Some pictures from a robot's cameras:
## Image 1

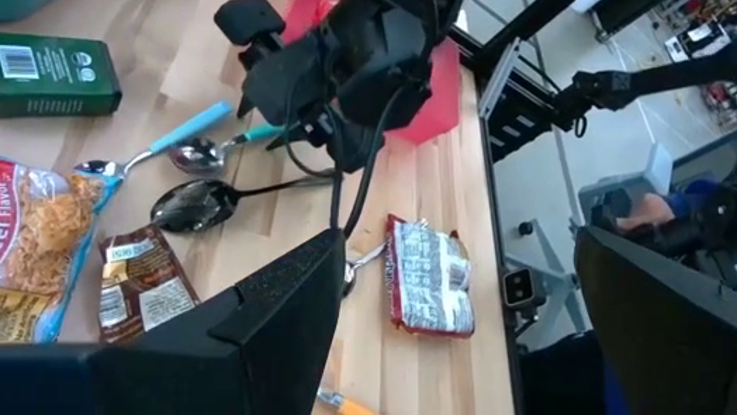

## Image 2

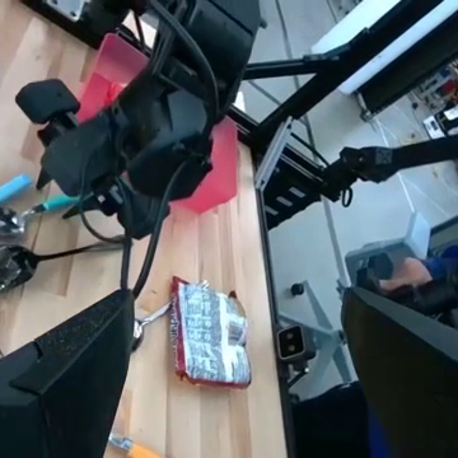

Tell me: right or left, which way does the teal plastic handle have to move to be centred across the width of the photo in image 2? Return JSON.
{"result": "right"}
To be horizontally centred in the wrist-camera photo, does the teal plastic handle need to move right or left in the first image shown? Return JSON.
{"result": "right"}
